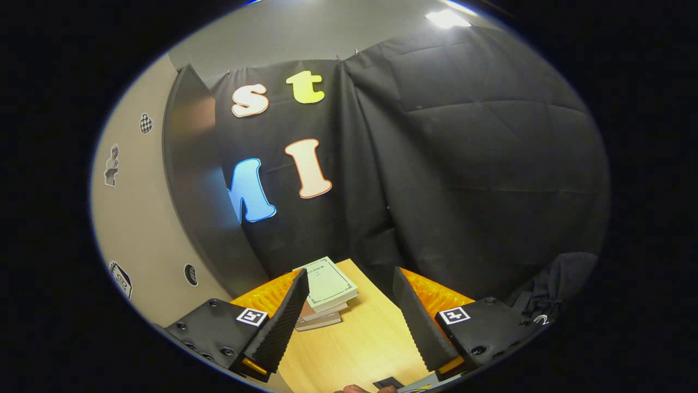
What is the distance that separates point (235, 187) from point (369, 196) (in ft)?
2.025

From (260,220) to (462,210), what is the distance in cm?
82.2

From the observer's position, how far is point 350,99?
2.558 ft

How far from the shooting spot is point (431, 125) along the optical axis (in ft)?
1.799

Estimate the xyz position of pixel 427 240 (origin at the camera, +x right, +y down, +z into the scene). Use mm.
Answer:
(324, 192, 663)

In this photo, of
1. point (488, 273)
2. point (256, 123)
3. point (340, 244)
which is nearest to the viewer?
point (488, 273)

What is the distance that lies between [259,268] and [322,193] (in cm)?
47.6

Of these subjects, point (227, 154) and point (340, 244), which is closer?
point (227, 154)

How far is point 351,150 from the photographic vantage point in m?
0.813

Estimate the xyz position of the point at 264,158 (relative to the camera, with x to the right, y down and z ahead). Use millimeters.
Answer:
(-383, -214, 690)

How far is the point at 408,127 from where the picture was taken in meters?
0.620

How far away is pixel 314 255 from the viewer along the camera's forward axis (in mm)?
826

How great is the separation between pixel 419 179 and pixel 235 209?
2.525 feet

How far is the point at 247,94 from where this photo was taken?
1.962 ft

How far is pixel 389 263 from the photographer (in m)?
0.851

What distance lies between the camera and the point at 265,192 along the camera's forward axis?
2.297ft

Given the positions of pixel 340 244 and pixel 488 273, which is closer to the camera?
pixel 488 273

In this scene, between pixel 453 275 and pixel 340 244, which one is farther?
pixel 340 244

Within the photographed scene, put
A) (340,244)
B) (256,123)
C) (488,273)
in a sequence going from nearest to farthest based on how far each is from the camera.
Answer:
(488,273) → (256,123) → (340,244)

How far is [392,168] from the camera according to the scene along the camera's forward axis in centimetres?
70.9

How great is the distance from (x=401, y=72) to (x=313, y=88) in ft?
1.604

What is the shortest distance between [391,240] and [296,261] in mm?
487

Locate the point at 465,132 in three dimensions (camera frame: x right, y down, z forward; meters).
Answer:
(0.402, -0.267, 0.462)
